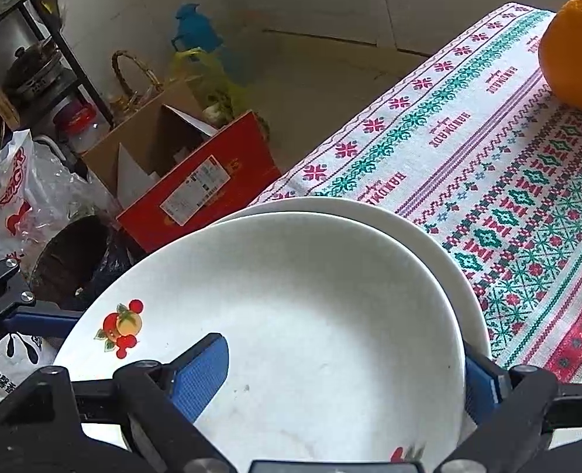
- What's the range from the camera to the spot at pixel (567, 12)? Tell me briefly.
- Roughly 200mm.
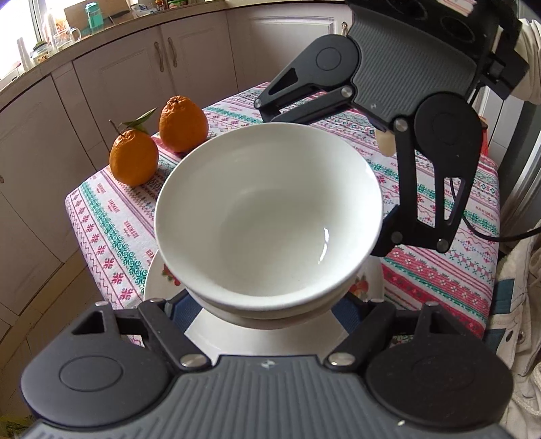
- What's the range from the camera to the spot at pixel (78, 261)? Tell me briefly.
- Roughly 879mm.
